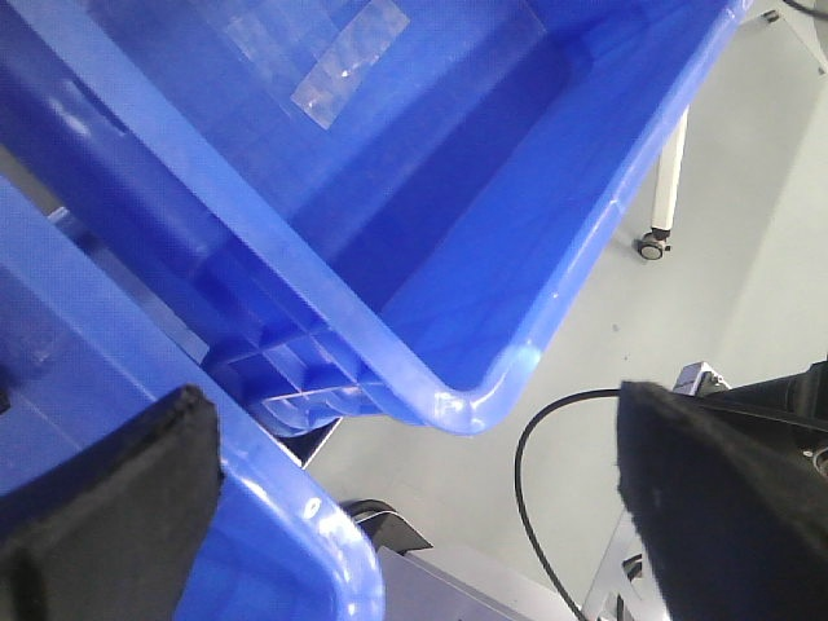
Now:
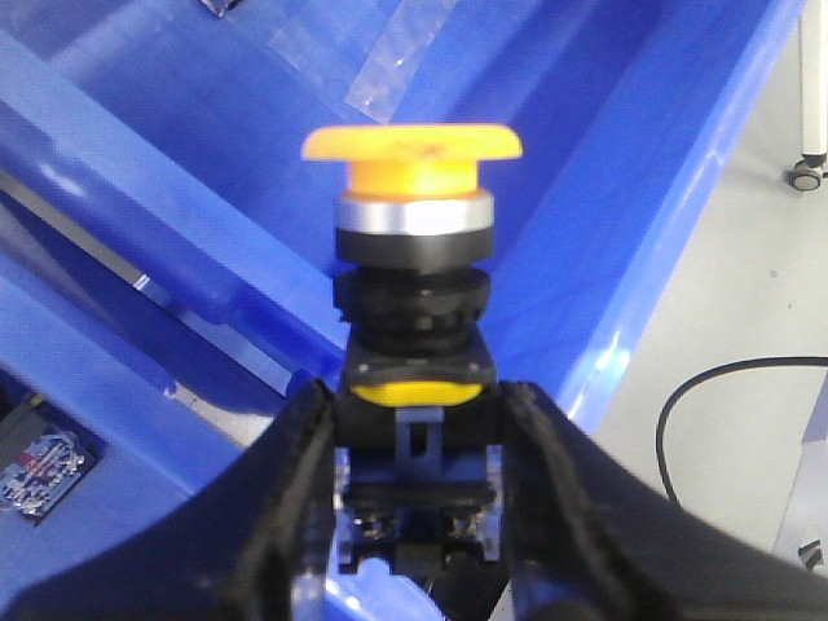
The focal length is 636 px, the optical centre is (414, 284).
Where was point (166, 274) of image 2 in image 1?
[154, 223]
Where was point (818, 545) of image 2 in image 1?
[640, 557]
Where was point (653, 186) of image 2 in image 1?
[567, 221]
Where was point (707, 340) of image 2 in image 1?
[555, 380]
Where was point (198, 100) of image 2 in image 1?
[150, 69]
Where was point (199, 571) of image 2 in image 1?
on the gripper
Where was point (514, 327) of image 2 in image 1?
[434, 326]
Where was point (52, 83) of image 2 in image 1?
[86, 26]
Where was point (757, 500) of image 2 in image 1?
[580, 529]
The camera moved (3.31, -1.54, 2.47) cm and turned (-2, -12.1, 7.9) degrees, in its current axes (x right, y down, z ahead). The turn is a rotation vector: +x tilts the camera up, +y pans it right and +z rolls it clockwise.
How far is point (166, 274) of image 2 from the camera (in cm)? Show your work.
In image 1: (154, 223)
Lens distortion: small
Without the rotation = (154, 223) rotated by (2, 12.1, -7.9) degrees = (293, 230)
Disparity in x = 293 - 166 = 127 px
Pixels from centre = 293 - 414 = -121 px
Depth = (focal length * move right - pixels from centre * move ahead) / disparity = (636 * 3.31 - (-121) * 2.47) / 127 = (2105.16 - (-298.87)) / 127 = 2404.03 / 127 = 18.9 cm
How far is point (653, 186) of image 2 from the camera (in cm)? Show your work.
In image 1: (567, 221)
Lens distortion: small
Without the rotation = (567, 221) rotated by (2, 12.1, -7.9) degrees = (707, 161)
Disparity in x = 707 - 653 = 54 px
Pixels from centre = 707 - 414 = 293 px
Depth = (focal length * move right - pixels from centre * move ahead) / disparity = (636 * 3.31 - 293 * 2.47) / 54 = (2105.16 - 723.71) / 54 = 1381.45 / 54 = 25.6 cm
